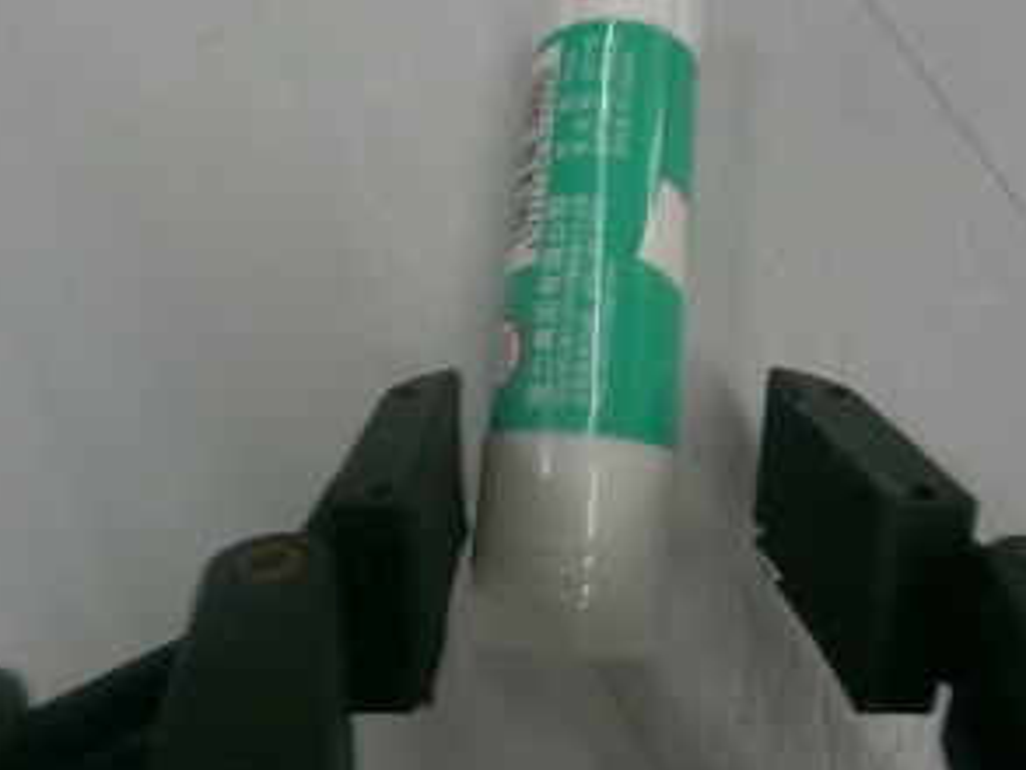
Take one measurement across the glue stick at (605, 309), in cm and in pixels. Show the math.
True size: about 2.4 cm
Edges: (505, 300), (683, 316)
Size in pixels = sqrt((683 - 505)^2 + (316 - 300)^2) = 179 px
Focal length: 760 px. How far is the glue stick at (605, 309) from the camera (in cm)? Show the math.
Depth = focal length * true size / size in pixels = 760 * 2.4 / 179 = 10.2 cm
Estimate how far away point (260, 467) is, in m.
0.119
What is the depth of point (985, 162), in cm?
12.1
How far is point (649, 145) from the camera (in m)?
0.100
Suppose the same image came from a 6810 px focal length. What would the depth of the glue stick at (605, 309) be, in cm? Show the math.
Depth = focal length * true size / size in pixels = 6810 * 2.4 / 179 = 91.3 cm
